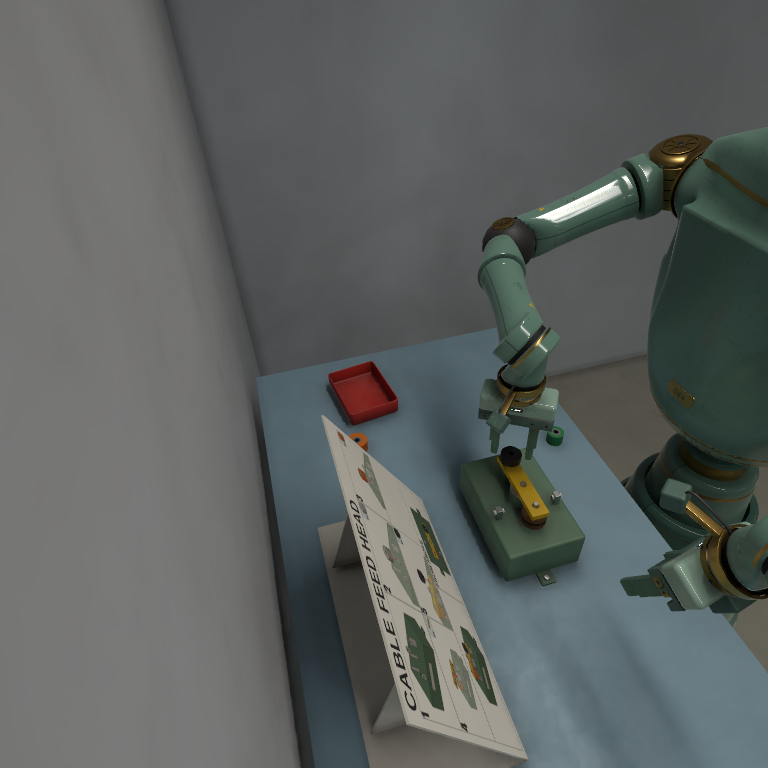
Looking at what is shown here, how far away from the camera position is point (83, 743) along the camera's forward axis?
0.593ft

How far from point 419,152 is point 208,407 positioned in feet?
4.371

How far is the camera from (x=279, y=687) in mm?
689

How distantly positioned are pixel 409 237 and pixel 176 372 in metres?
1.485

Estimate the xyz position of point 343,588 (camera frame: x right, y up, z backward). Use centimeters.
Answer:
(-6.5, -32.6, -88.0)

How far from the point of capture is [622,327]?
94.40 inches

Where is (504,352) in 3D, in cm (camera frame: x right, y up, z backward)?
(16.2, 4.2, -74.4)

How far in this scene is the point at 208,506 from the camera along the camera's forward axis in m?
0.484

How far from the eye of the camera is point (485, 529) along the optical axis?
0.917 m

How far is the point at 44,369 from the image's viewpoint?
0.699ft

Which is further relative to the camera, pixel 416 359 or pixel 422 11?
pixel 422 11

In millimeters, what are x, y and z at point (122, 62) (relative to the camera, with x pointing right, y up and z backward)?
(-256, 315, -541)

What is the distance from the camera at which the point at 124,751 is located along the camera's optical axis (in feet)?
0.688

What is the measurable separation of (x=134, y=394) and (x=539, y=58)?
5.577 ft

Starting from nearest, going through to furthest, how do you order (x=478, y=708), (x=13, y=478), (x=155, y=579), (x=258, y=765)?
(x=13, y=478) < (x=155, y=579) < (x=258, y=765) < (x=478, y=708)

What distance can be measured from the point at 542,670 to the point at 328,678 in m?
0.301

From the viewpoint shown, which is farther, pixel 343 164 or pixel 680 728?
pixel 343 164

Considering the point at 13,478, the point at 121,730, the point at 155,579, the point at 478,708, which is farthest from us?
the point at 478,708

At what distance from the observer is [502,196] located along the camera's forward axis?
1849 millimetres

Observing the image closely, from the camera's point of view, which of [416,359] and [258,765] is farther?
[416,359]

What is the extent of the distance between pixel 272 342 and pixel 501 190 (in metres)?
0.939

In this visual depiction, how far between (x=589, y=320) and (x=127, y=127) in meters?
2.127

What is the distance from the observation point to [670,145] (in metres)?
0.923
